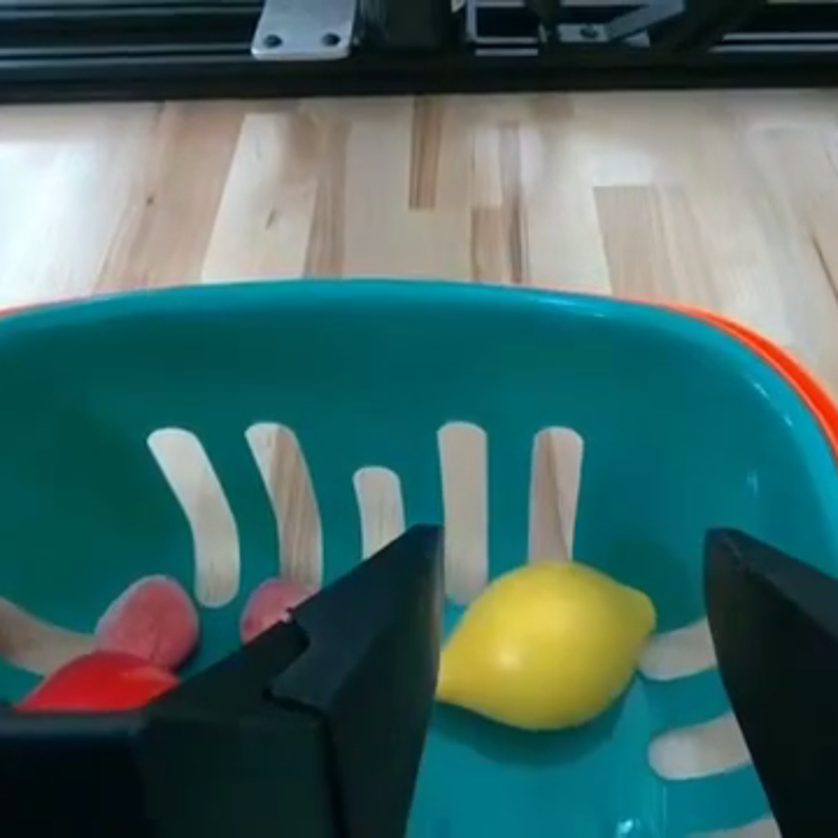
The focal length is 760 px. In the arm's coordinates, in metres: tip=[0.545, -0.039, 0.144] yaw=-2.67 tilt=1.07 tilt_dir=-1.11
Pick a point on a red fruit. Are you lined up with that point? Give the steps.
Red fruit: at (105, 683)
Going straight down, the gripper lands at: (542, 799)
Error right in the picture ≈ -0.103 m
Error up in the picture ≈ 0.012 m
Picture right, in the arm's axes = (cos(yaw), sin(yaw)) = (cos(-2.67), sin(-2.67)) = (-0.891, -0.454)
Picture up, in the arm's axes = (-sin(yaw), cos(yaw)) = (0.454, -0.891)
Move = error right × picture right + error up × picture up = -0.103 × (-0.891, -0.454) + 0.012 × (0.454, -0.891) = (0.097, 0.036) m
New position = tip + move = (0.545, -0.039) + (0.097, 0.036) = (0.642, -0.003) m
Length of the move = √(0.097² + 0.036²) = 0.103 m
Lined up (within 0.02 m)? 0.103 ≥ 0.02, so no
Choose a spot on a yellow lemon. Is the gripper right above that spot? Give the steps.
Yellow lemon: at (543, 645)
Going straight down, the gripper lands at: (542, 799)
Error right in the picture ≈ -0.001 m
Error up in the picture ≈ 0.025 m
Picture right, in the arm's axes = (cos(yaw), sin(yaw)) = (cos(-2.67), sin(-2.67)) = (-0.891, -0.454)
Picture up, in the arm's axes = (-sin(yaw), cos(yaw)) = (0.454, -0.891)
Move = error right × picture right + error up × picture up = -0.001 × (-0.891, -0.454) + 0.025 × (0.454, -0.891) = (0.012, -0.022) m
New position = tip + move = (0.545, -0.039) + (0.012, -0.022) = (0.557, -0.061) m
Length of the move = √(0.012² + (-0.022)²) = 0.025 m
Lined up (within 0.02 m)? 0.025 ≥ 0.02, so no
